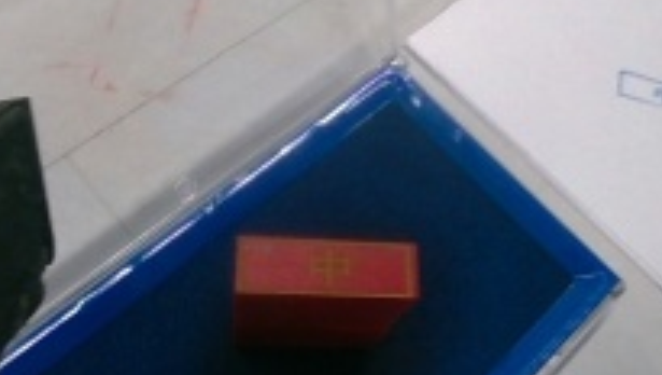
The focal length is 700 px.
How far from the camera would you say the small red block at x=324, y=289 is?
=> About 12.2 centimetres from the camera.
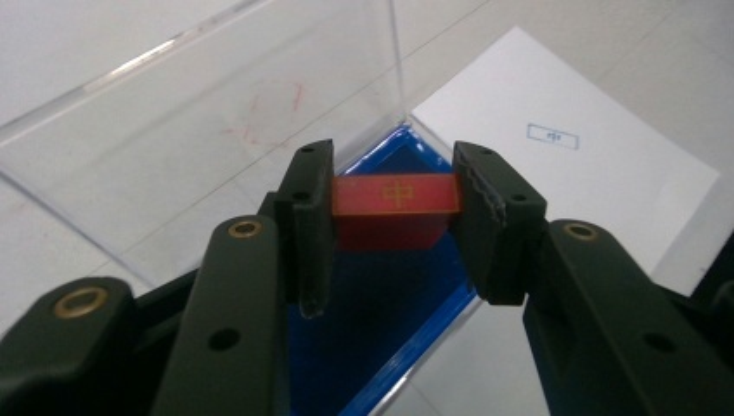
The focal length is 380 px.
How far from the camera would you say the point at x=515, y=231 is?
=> About 8.1 centimetres from the camera.
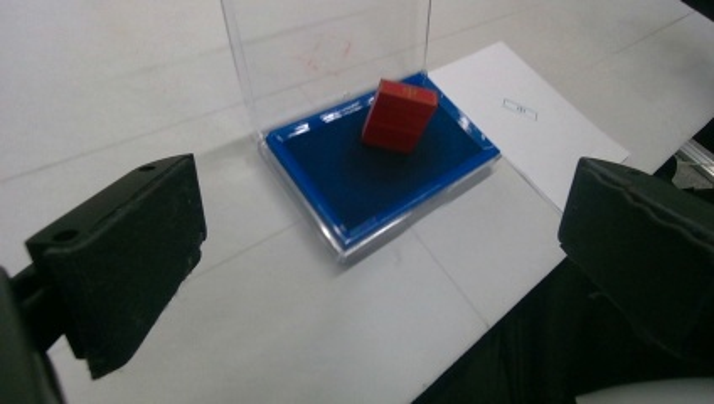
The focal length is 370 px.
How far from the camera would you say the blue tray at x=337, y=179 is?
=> About 20.9 centimetres from the camera.
